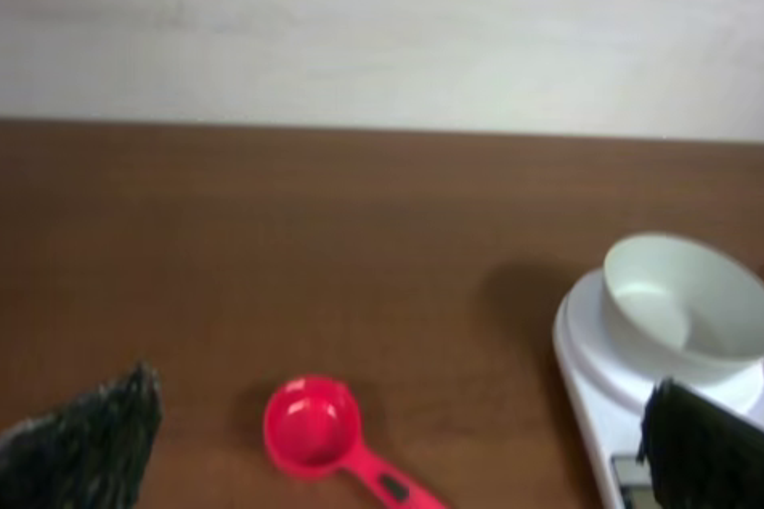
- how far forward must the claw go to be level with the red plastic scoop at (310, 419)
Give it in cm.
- about 17.9 centimeters
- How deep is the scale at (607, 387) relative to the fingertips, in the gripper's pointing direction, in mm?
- about 199 millimeters
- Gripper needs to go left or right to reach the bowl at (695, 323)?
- right
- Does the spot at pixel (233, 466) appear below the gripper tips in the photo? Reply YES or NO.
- YES
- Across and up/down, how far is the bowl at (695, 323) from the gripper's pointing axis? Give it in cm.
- 21.9 centimeters right, then 17.3 centimeters down
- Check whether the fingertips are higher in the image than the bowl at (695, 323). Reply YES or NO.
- NO
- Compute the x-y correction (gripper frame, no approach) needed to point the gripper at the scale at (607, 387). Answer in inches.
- 5.3 inches right, then 7.4 inches down
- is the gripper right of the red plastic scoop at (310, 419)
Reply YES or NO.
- YES
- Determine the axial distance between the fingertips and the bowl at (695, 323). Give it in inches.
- about 9.9 inches
